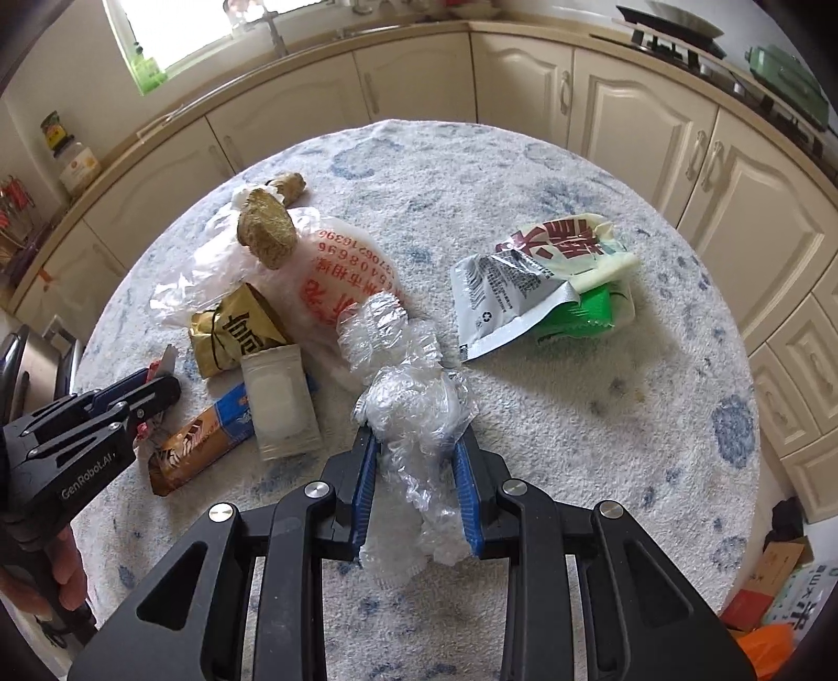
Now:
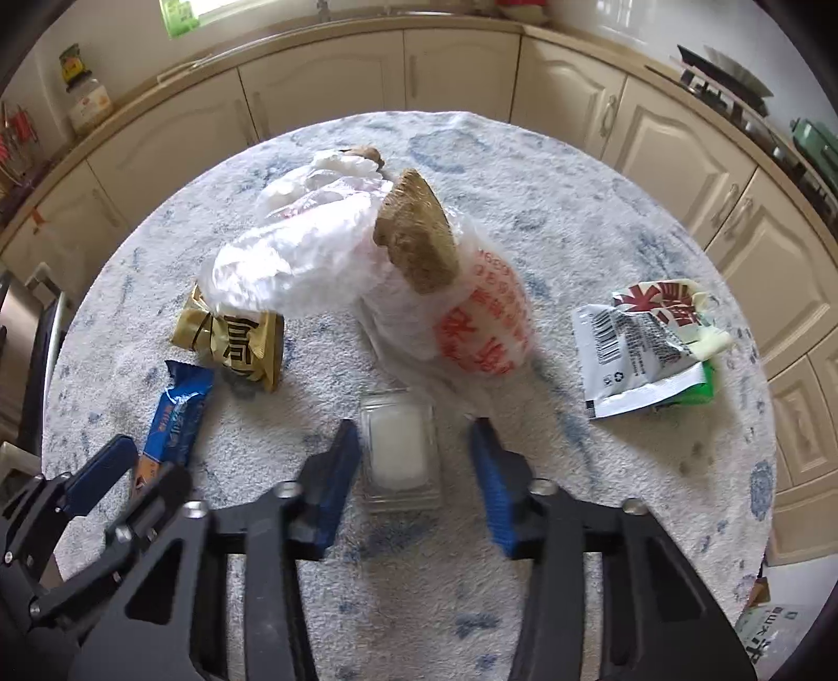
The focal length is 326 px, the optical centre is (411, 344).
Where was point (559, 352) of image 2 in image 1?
[434, 307]
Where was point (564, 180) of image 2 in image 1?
[469, 157]
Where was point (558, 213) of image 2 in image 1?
[454, 188]
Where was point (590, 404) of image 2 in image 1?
[463, 348]
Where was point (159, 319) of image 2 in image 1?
[145, 337]
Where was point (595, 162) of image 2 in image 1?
[511, 133]
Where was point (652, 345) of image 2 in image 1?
[510, 277]
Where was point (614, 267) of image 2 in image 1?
[507, 222]
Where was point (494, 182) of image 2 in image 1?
[399, 176]
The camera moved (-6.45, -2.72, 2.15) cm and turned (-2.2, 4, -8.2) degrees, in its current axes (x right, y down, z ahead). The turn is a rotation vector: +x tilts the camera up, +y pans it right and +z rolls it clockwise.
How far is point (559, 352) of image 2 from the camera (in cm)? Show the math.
Match in image 1: (434, 307)
Lens distortion: too large to triangulate
Depth ≈ 13.8 cm
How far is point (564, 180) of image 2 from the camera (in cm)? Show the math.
Match in image 1: (469, 157)
Lens distortion: too large to triangulate
Depth ≈ 20.8 cm
